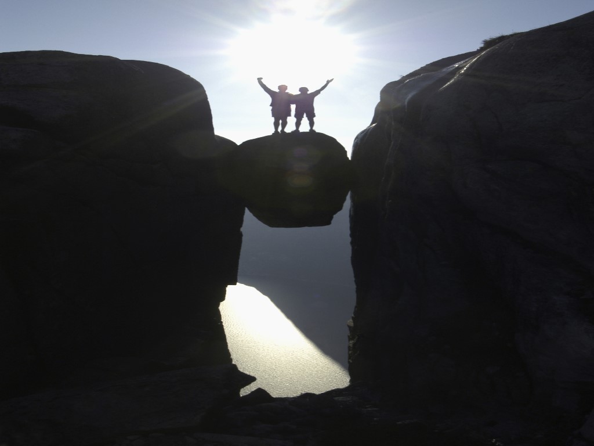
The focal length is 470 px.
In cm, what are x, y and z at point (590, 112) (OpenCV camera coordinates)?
(526, -197, 851)

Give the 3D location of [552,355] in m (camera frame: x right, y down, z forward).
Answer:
(4.74, 2.45, 8.80)

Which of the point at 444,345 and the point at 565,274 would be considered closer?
the point at 565,274

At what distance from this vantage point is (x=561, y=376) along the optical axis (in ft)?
28.2

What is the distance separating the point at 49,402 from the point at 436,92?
11129 millimetres

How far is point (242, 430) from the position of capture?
34.3ft

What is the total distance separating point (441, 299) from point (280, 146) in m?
9.34

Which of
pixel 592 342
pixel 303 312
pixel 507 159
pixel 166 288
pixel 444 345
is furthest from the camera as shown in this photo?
pixel 303 312

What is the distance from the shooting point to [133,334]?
15.2 m

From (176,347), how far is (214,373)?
15.7 ft

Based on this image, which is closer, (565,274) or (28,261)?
(565,274)

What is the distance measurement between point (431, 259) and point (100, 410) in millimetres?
8362

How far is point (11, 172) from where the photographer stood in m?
11.2

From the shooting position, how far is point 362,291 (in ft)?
59.2

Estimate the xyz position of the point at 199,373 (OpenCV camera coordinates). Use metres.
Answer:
(-2.46, 3.79, 11.99)

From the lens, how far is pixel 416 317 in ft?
41.5

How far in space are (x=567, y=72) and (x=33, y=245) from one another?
1274 cm

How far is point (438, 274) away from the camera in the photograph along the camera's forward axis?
11.8 metres

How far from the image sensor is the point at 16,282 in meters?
11.9

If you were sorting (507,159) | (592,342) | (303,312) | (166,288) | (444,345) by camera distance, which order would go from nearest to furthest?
(592,342) → (507,159) → (444,345) → (166,288) → (303,312)

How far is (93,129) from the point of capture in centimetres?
1288

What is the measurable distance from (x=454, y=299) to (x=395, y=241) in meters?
2.82

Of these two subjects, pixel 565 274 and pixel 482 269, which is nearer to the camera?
pixel 565 274
